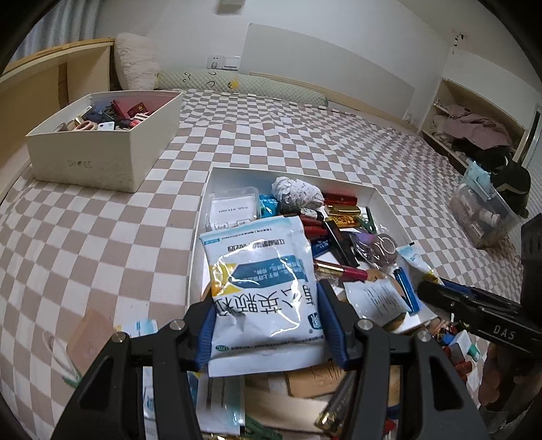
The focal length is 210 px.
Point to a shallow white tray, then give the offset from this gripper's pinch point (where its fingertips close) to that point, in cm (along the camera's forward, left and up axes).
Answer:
(200, 216), offset (10.3, 8.0, 5.3)

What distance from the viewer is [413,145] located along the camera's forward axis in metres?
0.945

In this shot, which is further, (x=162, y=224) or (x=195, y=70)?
(x=195, y=70)

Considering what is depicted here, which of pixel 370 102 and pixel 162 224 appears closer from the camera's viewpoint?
pixel 162 224

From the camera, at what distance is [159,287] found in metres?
0.205

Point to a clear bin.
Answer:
(480,210)

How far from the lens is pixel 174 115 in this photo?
39.2cm

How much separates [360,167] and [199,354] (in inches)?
23.34

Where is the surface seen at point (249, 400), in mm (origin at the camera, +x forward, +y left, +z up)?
(138, 17, -146)

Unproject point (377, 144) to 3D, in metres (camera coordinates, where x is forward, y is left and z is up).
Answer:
(0.733, -0.453, 0.368)

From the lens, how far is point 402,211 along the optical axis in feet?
1.421

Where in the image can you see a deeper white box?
(91, 158)

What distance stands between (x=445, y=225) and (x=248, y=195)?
569mm

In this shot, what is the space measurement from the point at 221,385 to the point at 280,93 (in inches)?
43.08

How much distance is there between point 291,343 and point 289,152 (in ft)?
1.543

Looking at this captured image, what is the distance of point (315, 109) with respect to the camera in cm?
86.8

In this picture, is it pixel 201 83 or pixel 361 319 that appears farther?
pixel 201 83

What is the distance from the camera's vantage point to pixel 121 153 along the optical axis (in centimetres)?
24.0

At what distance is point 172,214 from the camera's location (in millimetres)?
286

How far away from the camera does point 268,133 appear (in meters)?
0.539
